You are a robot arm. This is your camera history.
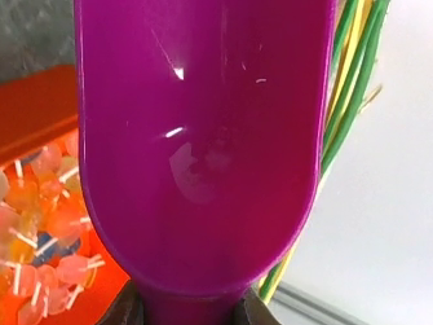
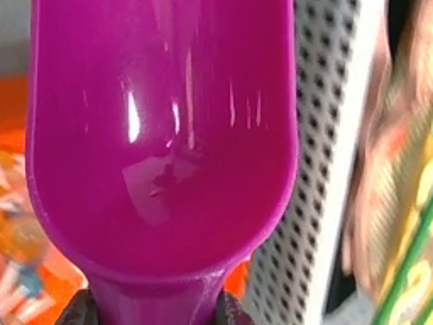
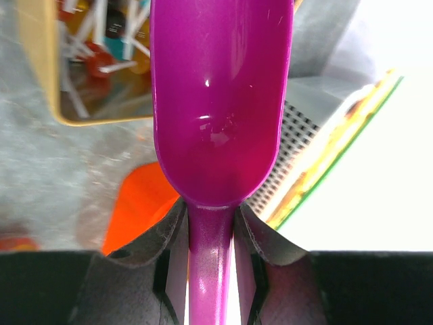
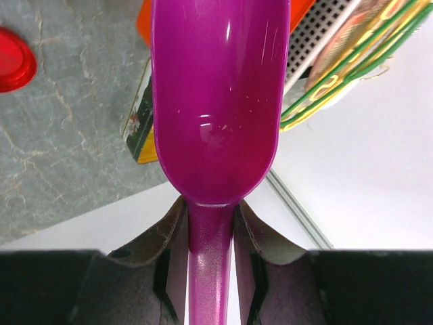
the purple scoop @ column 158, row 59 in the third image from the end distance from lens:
12 cm
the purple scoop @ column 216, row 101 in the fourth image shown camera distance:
12 cm
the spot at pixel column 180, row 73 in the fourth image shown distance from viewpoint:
12 cm
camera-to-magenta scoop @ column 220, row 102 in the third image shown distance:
12 cm
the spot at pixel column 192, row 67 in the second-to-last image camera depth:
11 cm
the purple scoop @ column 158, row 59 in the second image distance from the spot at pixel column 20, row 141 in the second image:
19 cm
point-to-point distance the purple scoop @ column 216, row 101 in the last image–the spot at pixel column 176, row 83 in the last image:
2 cm
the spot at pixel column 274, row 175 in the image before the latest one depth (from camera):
36 cm
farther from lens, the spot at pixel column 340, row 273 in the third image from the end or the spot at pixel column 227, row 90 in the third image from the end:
The spot at pixel column 340, row 273 in the third image from the end
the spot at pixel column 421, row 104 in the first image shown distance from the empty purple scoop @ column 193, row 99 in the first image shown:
45 cm
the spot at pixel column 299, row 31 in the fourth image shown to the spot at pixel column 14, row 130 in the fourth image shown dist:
39 cm
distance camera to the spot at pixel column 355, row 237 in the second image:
40 cm
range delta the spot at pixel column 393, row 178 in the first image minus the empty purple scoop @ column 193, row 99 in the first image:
46 cm
